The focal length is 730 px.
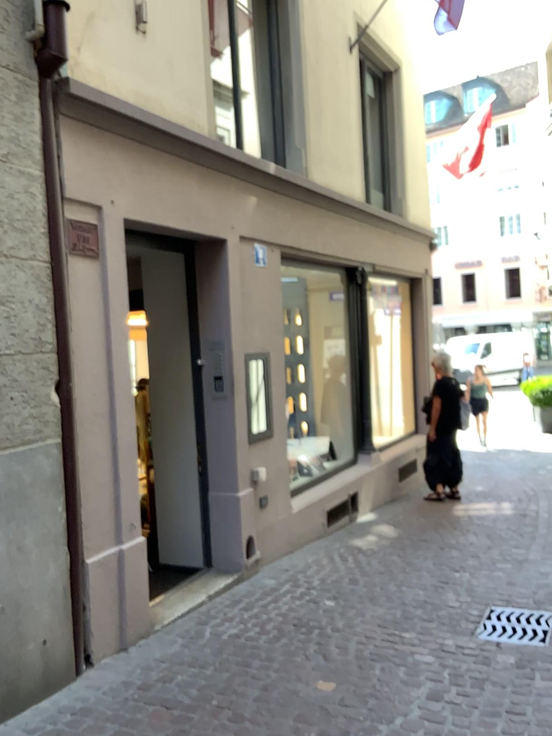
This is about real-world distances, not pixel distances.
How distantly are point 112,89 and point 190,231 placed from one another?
3.24ft

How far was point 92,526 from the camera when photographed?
369 cm

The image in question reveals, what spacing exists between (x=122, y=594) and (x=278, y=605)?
3.60 feet

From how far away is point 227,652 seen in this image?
149 inches

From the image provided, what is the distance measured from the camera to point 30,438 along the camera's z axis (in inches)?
128

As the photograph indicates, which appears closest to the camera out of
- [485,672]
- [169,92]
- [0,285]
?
[0,285]

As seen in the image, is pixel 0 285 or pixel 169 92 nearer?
pixel 0 285

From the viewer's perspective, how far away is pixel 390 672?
352 cm

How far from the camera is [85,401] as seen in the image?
3.63 meters

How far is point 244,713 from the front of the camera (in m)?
3.11

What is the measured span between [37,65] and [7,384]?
148cm

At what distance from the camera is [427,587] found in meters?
4.88

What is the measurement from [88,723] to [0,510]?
945 millimetres

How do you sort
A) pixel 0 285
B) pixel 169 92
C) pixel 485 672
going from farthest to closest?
pixel 169 92, pixel 485 672, pixel 0 285

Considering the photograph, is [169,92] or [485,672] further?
[169,92]

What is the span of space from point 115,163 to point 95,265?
616 mm

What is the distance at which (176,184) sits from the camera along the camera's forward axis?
445 cm

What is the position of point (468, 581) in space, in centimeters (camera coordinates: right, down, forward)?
(131, 145, 502)

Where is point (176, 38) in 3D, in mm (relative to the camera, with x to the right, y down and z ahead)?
(-624, -2071, 4555)

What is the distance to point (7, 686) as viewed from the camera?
308 centimetres

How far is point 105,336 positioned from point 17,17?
5.03 ft

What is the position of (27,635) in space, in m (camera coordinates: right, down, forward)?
(-1.09, 1.17, 3.21)
